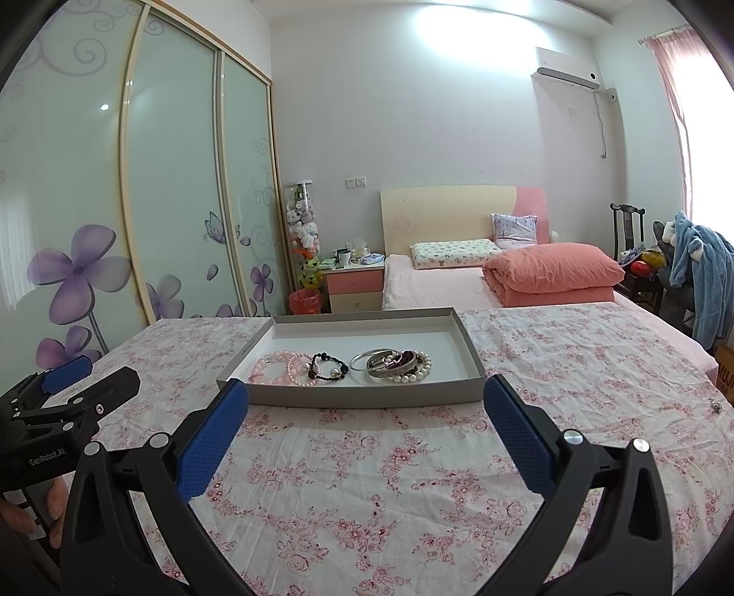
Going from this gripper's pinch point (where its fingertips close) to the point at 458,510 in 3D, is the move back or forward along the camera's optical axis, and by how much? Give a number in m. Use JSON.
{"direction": "forward", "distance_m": 0.038}

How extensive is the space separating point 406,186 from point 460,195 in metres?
0.462

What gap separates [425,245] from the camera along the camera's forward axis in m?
2.156

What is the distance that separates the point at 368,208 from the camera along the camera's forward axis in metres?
2.318

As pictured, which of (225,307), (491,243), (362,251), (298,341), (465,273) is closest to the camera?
(298,341)

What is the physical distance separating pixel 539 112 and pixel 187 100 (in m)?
2.785

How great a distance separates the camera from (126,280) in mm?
792

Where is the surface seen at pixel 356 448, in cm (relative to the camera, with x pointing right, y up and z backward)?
(-1.0, -14.6, -24.8)

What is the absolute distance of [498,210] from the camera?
2124 millimetres

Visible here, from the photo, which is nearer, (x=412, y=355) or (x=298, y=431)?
(x=298, y=431)

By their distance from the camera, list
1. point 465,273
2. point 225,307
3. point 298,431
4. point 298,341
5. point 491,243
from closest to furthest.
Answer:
point 298,431 → point 298,341 → point 225,307 → point 465,273 → point 491,243

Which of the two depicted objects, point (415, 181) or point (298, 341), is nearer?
point (298, 341)

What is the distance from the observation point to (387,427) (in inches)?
10.71

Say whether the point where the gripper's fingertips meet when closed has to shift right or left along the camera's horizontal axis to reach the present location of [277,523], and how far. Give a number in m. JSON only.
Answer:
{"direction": "left", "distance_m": 0.073}

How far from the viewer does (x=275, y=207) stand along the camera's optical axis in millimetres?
2257

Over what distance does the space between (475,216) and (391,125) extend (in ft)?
3.435

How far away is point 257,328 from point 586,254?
145.7 centimetres

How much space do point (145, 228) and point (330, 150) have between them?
1715mm

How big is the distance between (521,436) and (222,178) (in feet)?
6.071

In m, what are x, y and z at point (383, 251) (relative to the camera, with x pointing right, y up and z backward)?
(0.147, 0.394, -2.415)

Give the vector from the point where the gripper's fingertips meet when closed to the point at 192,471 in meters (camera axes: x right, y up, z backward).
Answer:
(-0.052, -0.014, 0.070)

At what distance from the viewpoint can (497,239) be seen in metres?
2.093

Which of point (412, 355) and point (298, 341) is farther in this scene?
point (298, 341)

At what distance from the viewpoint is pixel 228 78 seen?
1339 mm

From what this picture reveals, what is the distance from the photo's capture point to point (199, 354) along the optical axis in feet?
1.482

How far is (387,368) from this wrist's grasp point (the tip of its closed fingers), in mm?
229

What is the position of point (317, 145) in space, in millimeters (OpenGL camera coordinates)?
(-427, 1321, -2175)
